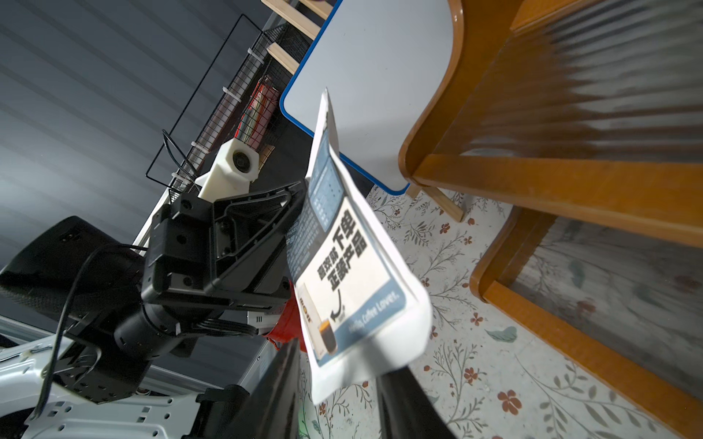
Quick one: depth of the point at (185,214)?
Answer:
Around 149 millimeters.
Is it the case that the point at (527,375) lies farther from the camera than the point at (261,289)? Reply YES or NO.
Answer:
YES.
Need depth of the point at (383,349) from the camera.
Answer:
It's 71 millimeters away.
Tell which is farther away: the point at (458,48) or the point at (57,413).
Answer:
The point at (57,413), it's more distant.
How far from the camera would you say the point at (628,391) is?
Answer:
143 millimeters from the camera.
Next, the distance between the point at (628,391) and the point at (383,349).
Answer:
Best guess: 182 millimeters.
